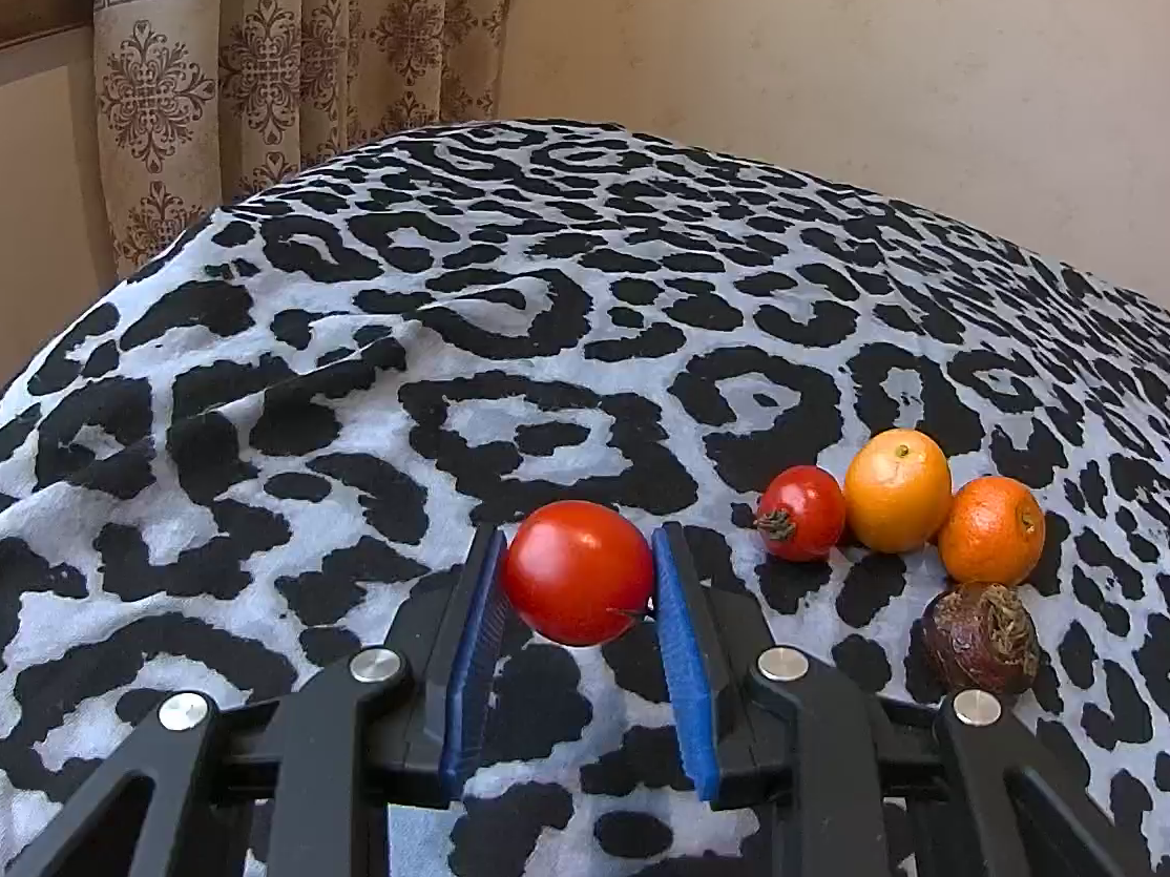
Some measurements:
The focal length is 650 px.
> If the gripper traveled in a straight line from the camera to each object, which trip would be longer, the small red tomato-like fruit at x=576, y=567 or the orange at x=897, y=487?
the orange
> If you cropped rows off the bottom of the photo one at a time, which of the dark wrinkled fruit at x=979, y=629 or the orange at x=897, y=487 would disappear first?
the dark wrinkled fruit
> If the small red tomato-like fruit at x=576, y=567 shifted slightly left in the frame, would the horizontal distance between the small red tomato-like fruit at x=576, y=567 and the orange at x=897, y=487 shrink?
no
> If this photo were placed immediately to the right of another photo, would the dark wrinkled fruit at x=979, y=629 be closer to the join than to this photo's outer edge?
no
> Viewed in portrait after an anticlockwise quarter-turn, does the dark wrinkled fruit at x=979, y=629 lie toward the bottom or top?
top
